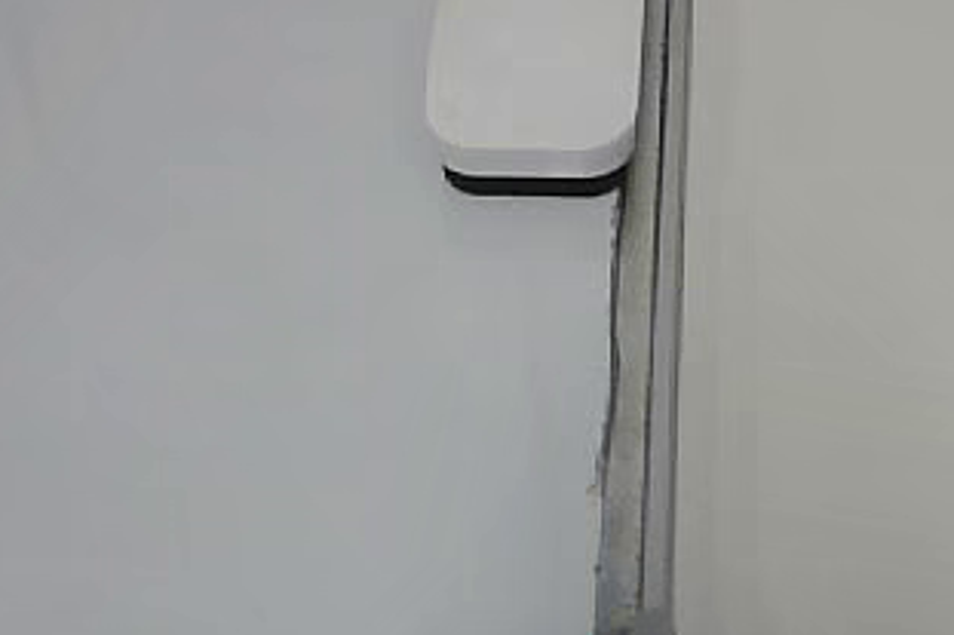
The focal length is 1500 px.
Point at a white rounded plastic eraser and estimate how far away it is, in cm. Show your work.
Location: (538, 35)
Endpoints: (437, 18), (642, 28)
Span in the image = sqrt((642 - 437)**2 + (28 - 18)**2) = 205 px
Real span ~ 6.2 cm
Depth = focal length * real span / span in the image = 1500 * 6.2 / 205 = 45.4 cm
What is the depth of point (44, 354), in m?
0.410
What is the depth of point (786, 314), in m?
0.413
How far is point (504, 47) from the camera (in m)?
0.439
